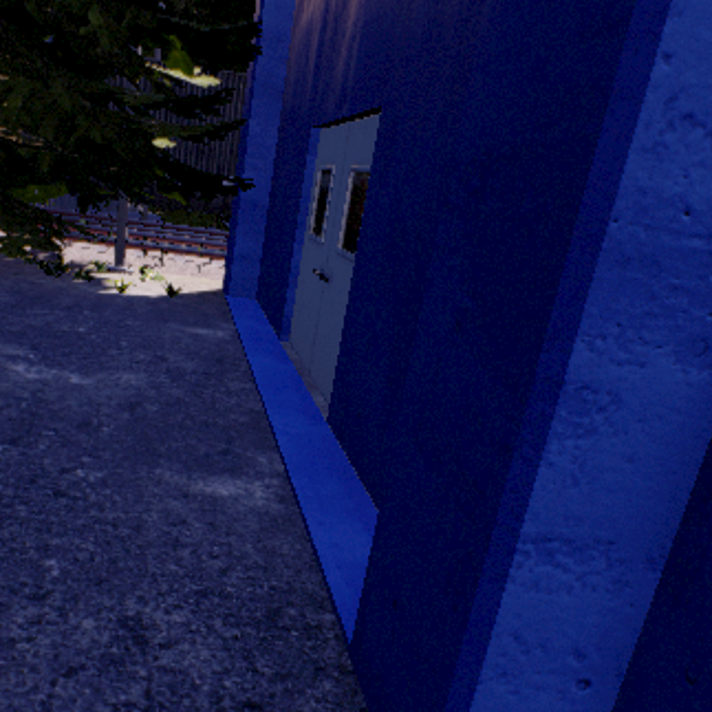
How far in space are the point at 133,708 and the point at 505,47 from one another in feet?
8.40

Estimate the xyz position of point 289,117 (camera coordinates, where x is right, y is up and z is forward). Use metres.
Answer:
(-0.99, 3.23, 10.06)

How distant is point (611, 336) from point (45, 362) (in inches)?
229

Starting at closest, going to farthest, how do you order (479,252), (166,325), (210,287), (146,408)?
(479,252), (146,408), (166,325), (210,287)

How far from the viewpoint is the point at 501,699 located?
2.05 m

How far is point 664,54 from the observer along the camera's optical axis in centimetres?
168

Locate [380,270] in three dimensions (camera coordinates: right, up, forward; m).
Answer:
(0.13, 0.57, 5.03)

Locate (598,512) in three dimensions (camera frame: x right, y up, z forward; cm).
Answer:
(63, -43, 196)

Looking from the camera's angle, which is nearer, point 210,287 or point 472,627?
point 472,627

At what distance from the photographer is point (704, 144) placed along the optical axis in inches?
69.2

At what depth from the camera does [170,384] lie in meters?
6.43

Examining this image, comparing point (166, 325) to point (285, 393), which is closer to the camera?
point (285, 393)

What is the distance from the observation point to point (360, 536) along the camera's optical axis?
13.3ft

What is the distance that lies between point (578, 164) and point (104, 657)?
2.42 meters

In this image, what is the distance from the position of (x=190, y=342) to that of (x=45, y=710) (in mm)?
6066

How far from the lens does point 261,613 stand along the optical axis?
10.4ft

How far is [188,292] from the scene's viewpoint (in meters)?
11.6

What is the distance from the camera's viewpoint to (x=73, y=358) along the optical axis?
6.71 meters

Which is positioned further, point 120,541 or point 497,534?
point 120,541

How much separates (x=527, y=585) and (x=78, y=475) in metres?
3.17

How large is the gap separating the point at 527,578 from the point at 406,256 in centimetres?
284

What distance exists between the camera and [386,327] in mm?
4732

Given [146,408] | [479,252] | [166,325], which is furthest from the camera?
[166,325]
